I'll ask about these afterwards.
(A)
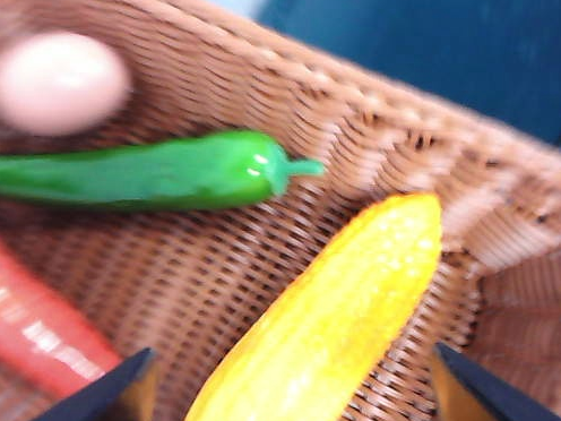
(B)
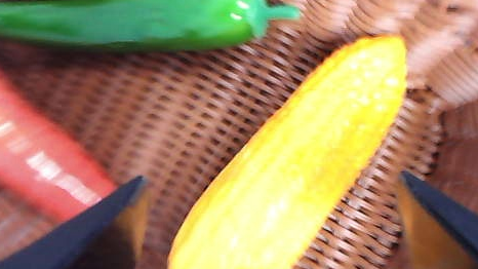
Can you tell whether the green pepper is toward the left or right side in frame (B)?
left
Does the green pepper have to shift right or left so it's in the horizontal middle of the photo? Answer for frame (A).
right
